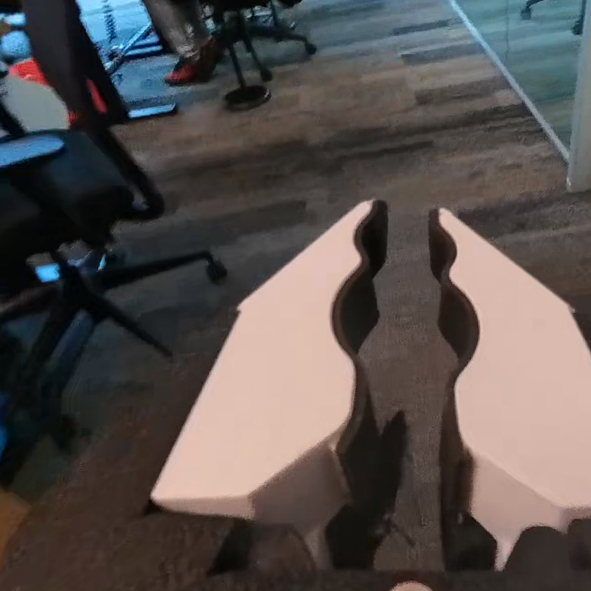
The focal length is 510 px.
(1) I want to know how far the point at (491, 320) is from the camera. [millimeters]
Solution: 88 millimeters
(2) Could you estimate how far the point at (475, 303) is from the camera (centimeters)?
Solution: 9.2 centimeters
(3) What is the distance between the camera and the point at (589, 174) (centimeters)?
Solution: 146.1 centimeters
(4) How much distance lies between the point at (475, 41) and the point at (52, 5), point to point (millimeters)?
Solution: 2300 millimeters
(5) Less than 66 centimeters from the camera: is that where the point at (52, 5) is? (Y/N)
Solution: N
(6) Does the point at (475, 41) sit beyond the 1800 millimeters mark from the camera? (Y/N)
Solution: Y
